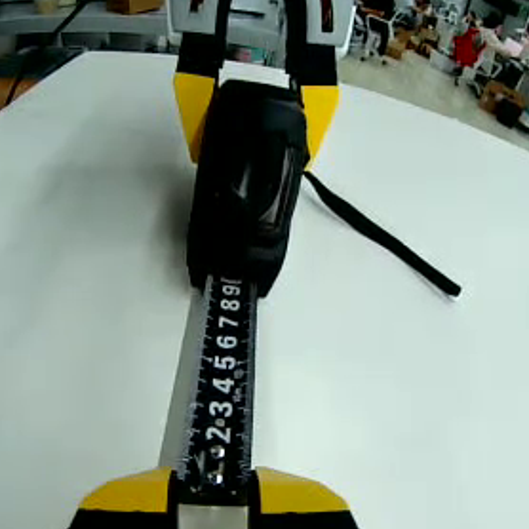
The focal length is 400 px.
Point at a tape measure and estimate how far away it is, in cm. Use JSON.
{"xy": [215, 459], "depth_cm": 12.3}
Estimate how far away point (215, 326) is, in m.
0.16
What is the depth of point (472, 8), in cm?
385.2
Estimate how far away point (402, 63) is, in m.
4.01
